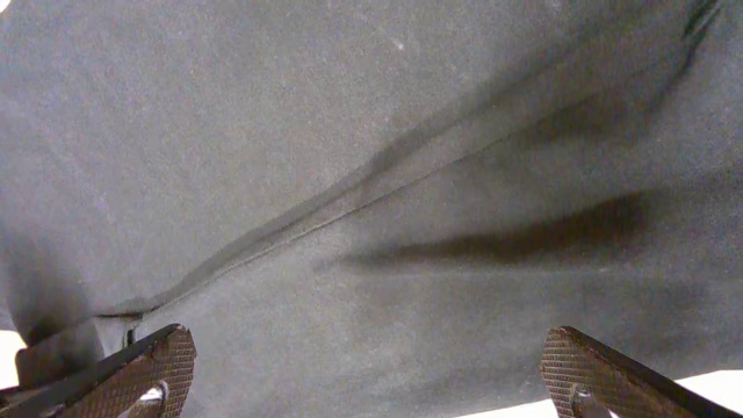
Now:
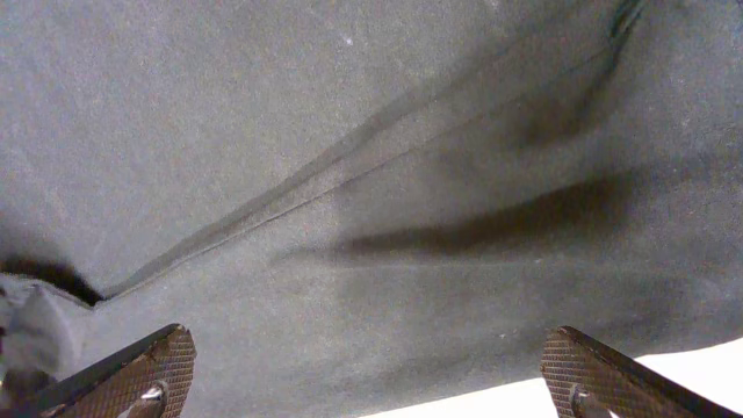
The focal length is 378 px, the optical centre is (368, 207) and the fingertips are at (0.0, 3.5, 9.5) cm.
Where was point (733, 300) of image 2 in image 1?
out of view
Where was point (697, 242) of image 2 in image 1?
out of view
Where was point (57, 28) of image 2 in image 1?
[112, 39]
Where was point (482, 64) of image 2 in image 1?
[543, 67]
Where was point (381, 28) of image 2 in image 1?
[434, 32]
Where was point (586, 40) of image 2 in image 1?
[658, 39]
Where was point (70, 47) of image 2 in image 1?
[123, 57]
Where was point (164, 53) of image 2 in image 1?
[213, 62]
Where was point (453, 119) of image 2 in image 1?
[511, 124]
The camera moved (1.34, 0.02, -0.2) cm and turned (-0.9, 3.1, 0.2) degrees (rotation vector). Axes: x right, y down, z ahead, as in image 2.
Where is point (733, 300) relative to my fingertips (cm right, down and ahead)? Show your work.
Same point in image 1: out of view, so can't triangulate
Depth ≈ 14.1 cm
Right of the camera ≈ 13.8 cm
Down from the camera ≈ 3.5 cm
Offset = (right, down, depth) - fingertips = (13.8, 3.5, 14.1) - (0.0, 3.5, 9.5) = (13.8, 0.0, 4.6) cm
Between the fingers? no
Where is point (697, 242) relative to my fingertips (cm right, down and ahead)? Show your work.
Same point in image 1: out of view, so can't triangulate
Depth ≈ 13.9 cm
Right of the camera ≈ 12.3 cm
Down from the camera ≈ 1.3 cm
Offset = (right, down, depth) - fingertips = (12.3, 1.3, 13.9) - (0.0, 3.5, 9.5) = (12.3, -2.2, 4.4) cm
Between the fingers? no
